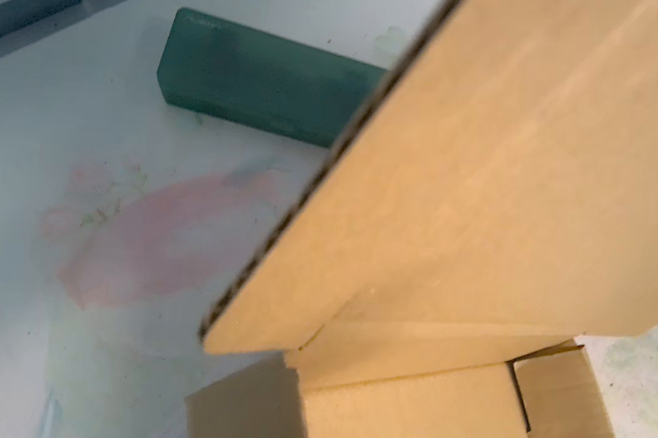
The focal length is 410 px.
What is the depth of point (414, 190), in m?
0.068
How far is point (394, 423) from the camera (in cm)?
21.2
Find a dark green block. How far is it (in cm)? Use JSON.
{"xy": [238, 74], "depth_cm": 32.6}
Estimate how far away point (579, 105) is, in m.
0.066
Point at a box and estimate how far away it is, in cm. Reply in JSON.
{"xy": [617, 118], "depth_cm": 7.3}
